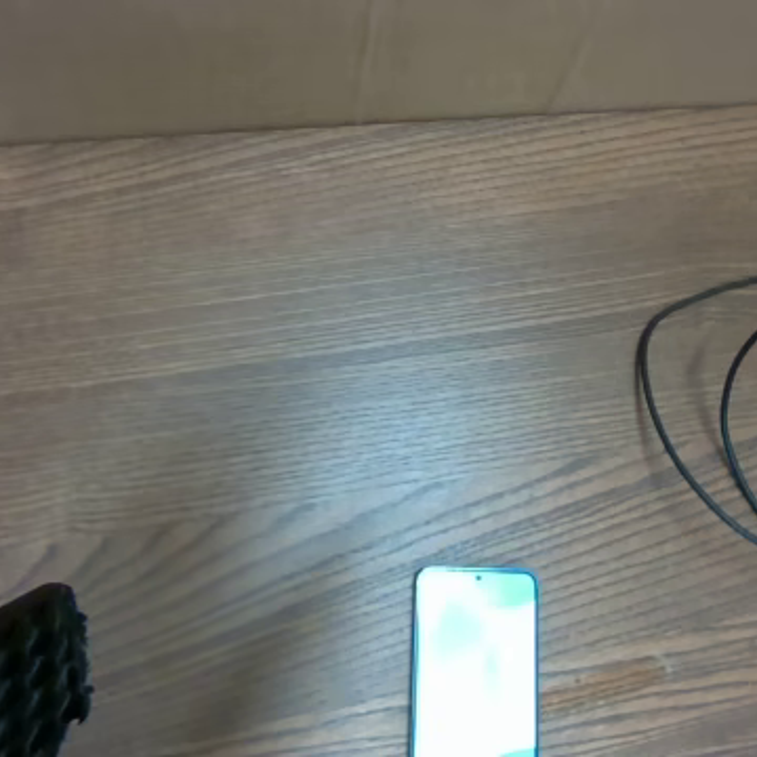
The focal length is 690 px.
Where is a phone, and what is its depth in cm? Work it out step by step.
Position in the image: (476, 617)
Opposite edges: (413, 661), (535, 661)
Apparent span = 535 − 413 = 122 px
Physical span ≈ 7.4 cm
Distance = focal length × physical span ÷ apparent span = 690 × 7.4 ÷ 122 = 41.9 cm
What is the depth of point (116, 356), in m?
0.418
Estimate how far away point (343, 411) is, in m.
0.435
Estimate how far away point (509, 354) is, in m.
0.464
